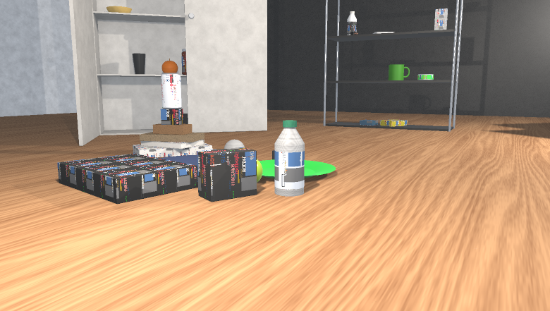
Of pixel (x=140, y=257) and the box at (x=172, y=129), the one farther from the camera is the box at (x=172, y=129).
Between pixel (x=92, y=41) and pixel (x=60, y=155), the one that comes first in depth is pixel (x=60, y=155).
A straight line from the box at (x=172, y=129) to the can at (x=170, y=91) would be 0.4 ft long.
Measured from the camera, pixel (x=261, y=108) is 7.6 ft away.
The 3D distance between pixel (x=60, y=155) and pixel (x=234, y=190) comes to 2.9 ft.
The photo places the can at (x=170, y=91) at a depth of 4.8 ft.
